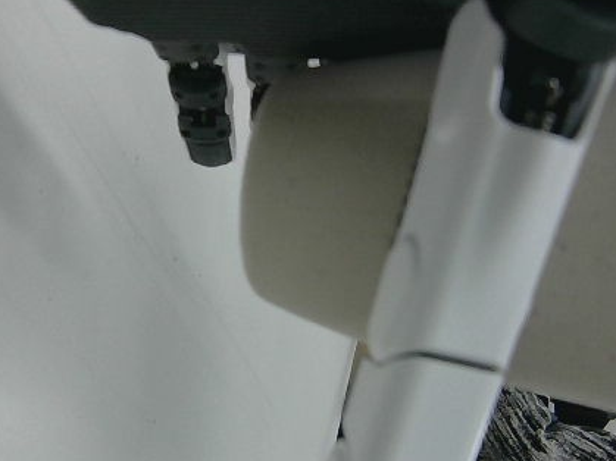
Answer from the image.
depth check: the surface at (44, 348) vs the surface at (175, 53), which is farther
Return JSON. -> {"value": "surface at (44, 348)"}
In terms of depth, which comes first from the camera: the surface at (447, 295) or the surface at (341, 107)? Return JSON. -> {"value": "surface at (447, 295)"}
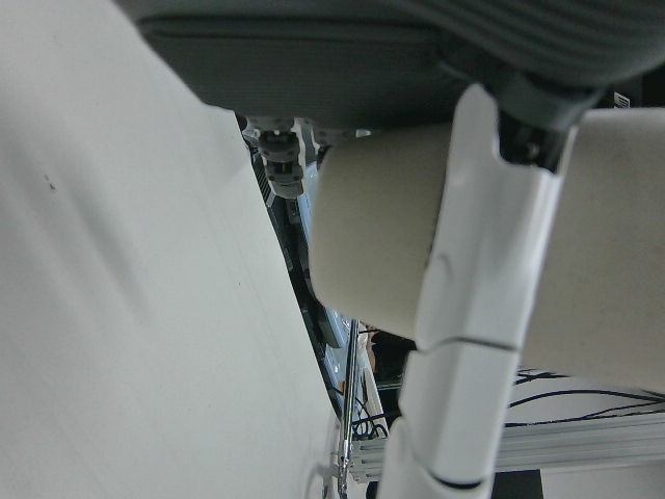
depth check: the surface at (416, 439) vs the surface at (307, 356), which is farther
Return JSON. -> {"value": "surface at (307, 356)"}
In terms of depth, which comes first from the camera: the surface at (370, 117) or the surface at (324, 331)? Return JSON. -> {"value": "surface at (370, 117)"}
